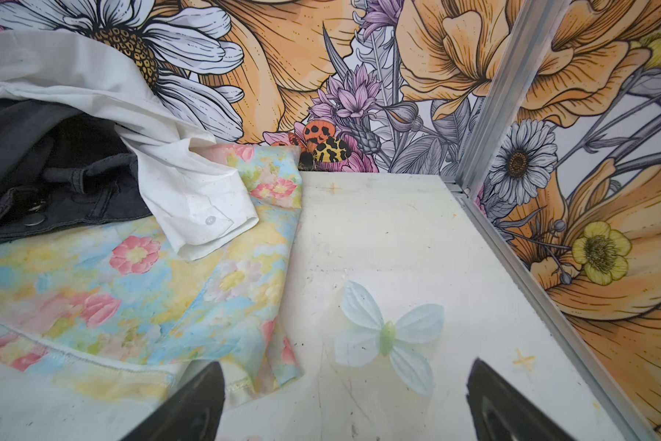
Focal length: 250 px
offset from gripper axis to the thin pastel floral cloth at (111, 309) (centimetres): 21 left; 7 down
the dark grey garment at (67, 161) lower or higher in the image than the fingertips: higher
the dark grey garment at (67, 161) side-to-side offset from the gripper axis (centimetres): 33 left
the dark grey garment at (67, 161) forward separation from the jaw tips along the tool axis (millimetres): 245
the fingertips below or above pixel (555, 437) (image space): above
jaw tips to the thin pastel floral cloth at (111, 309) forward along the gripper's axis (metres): 0.11
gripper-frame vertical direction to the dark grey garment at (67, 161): up
